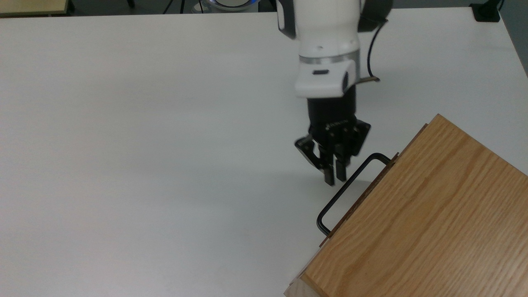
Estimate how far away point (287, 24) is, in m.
0.553
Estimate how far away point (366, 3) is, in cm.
55.6
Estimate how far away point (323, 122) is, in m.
0.569
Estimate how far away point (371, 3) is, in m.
0.556
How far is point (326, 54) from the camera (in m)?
0.505
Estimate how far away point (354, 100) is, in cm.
55.4
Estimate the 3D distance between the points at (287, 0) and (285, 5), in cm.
0.8
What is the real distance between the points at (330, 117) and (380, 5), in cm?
18.9
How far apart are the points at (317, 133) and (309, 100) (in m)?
0.053
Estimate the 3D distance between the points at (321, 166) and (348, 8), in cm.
24.2
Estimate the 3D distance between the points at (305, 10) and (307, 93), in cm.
10.9
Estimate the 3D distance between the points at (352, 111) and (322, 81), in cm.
10.0
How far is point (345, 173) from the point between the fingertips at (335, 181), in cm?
2.4
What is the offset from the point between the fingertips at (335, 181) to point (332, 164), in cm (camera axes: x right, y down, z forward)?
-1.1, -3.0, -3.3
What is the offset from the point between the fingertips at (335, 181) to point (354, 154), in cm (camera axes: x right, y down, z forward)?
2.8, -4.7, -2.3
